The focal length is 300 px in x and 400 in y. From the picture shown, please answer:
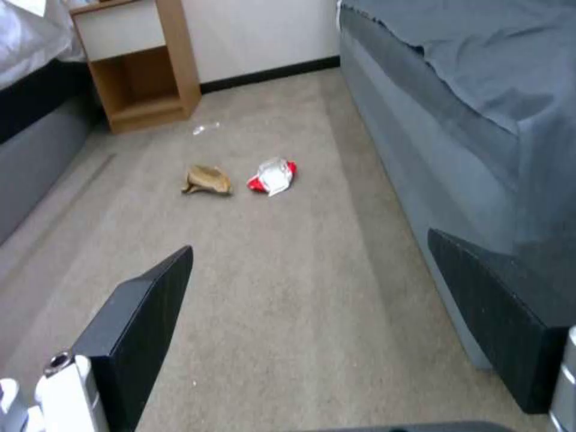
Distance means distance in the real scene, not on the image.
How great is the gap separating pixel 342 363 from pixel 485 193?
29.7 cm

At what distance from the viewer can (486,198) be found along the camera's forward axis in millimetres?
335

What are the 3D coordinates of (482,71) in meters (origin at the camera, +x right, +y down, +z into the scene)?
(0.267, -0.147, 0.406)

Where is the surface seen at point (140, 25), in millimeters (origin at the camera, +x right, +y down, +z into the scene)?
(-645, -615, 1281)

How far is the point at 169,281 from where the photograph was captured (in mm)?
100

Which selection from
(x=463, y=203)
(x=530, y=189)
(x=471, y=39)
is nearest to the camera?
(x=530, y=189)

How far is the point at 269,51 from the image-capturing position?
1.651 m

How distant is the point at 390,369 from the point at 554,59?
39.4 centimetres

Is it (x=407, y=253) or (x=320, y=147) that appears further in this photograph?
(x=320, y=147)

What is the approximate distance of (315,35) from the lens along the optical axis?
5.319ft

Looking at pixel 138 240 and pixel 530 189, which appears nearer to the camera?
pixel 530 189

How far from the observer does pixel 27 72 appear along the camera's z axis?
105.5 cm

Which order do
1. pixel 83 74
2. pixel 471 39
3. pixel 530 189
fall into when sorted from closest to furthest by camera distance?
pixel 530 189, pixel 471 39, pixel 83 74

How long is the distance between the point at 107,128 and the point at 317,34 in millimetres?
1189

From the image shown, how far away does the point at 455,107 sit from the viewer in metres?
0.400

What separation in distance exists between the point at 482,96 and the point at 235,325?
495 mm

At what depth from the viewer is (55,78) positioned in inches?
49.74

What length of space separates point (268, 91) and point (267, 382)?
1.292 metres

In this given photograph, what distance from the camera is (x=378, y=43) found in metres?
0.744

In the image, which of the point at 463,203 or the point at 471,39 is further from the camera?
the point at 471,39

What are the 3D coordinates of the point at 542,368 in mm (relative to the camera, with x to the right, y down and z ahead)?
(64, 29, 74)

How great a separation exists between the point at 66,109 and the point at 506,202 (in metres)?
1.639

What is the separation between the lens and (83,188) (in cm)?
112.2
